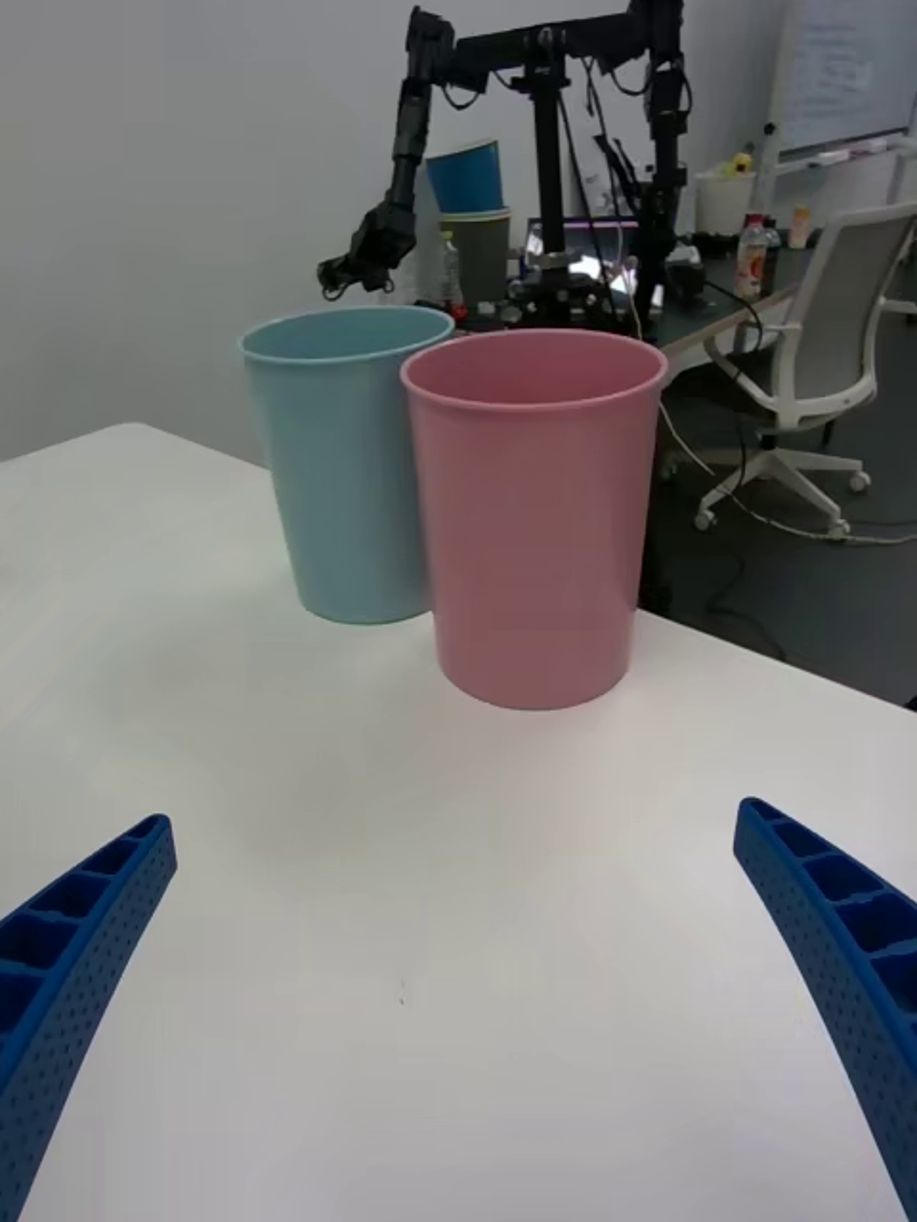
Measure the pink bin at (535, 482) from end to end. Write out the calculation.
Actual size ≈ 26.4 cm
Edges: (533, 331), (533, 707)
Size in pixels = 707 − 331 = 376 px
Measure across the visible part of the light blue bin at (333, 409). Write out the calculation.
Actual size ≈ 26.0 cm
Edges: (322, 616), (349, 310)
Size in pixels = √((349 − 322)² + (616 − 310)²) = 307 px
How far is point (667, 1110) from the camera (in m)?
0.31
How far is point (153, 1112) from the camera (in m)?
0.33
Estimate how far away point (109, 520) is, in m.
0.83
